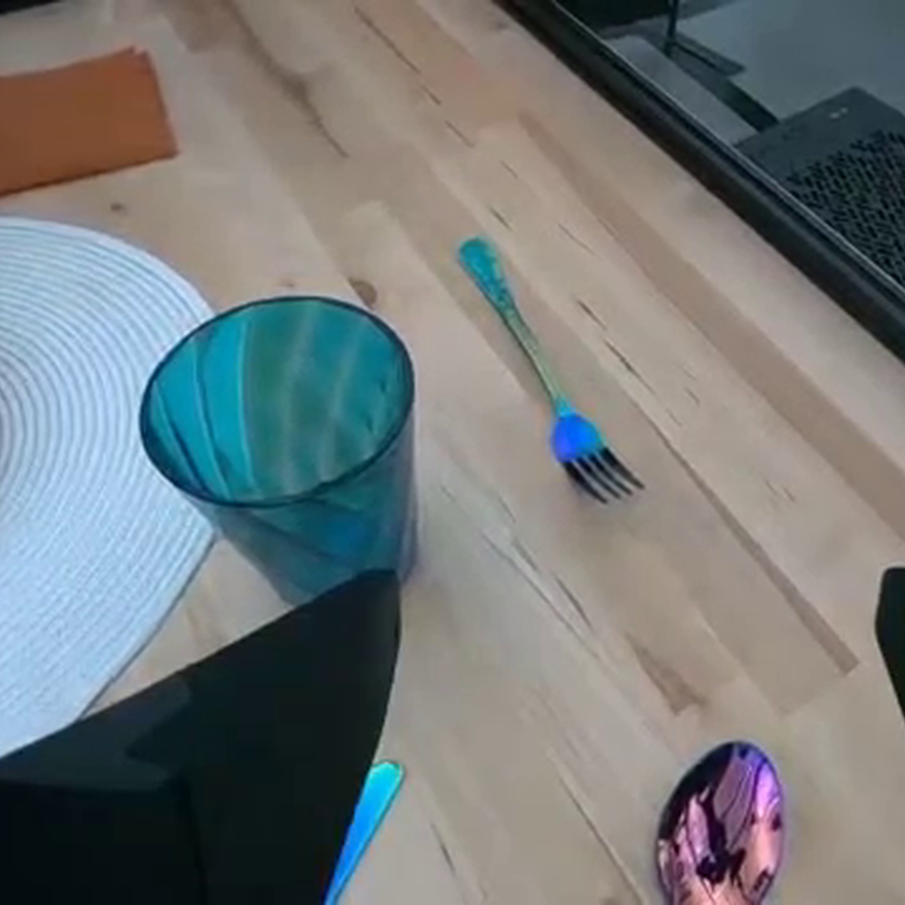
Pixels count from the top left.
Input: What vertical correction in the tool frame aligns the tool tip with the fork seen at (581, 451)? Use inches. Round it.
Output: down by 3
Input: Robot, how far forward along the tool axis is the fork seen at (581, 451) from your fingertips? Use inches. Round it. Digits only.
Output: 10
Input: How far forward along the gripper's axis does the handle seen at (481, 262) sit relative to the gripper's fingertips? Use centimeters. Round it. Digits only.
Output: 38
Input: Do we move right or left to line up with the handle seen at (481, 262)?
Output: left
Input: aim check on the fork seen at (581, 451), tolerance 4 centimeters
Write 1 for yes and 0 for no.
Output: 0
